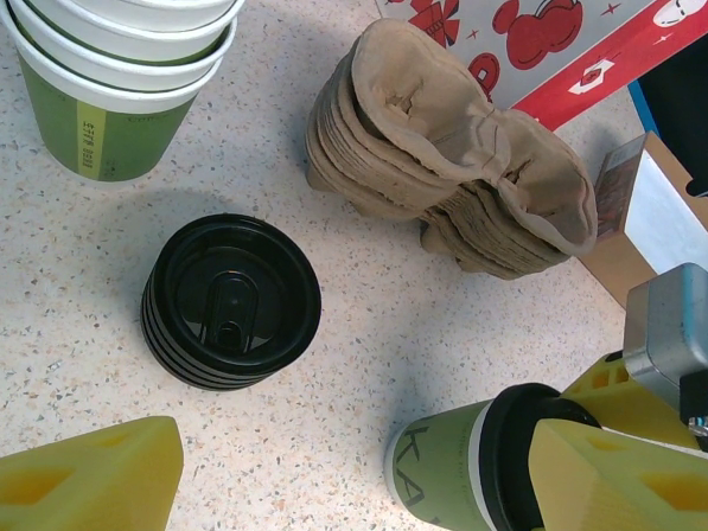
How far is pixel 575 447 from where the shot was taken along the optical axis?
0.076 meters

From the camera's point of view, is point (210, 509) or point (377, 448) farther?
point (377, 448)

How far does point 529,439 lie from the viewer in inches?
8.58

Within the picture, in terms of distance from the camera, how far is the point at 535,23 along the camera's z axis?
0.347m

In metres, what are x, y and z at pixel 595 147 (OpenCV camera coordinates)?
(0.321, -0.157, 0.614)

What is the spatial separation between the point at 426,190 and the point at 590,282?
0.305 metres

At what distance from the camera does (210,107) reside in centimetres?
33.2

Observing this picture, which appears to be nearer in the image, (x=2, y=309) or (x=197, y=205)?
(x=2, y=309)

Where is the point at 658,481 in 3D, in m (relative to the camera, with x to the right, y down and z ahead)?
(0.046, 0.033, 0.069)

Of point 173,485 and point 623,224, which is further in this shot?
point 623,224

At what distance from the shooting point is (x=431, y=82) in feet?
1.051

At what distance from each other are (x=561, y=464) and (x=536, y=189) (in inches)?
12.98

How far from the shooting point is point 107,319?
0.253m

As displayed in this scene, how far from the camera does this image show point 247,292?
0.845 ft

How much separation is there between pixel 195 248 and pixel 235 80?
0.567 ft

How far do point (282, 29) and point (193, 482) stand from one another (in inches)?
13.93

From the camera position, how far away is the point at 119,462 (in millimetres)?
71

